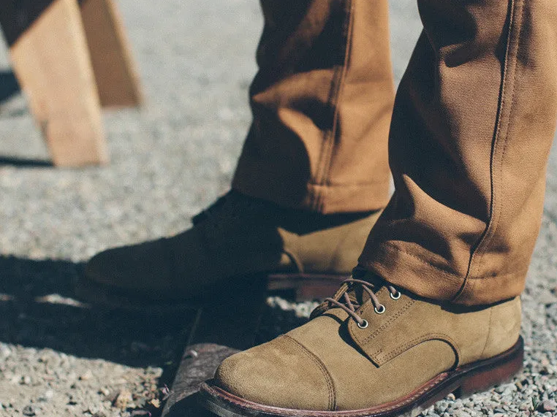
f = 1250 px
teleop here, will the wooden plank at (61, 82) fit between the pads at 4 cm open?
No.

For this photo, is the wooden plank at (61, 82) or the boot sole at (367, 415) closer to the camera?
boot sole

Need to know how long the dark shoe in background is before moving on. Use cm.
28.9

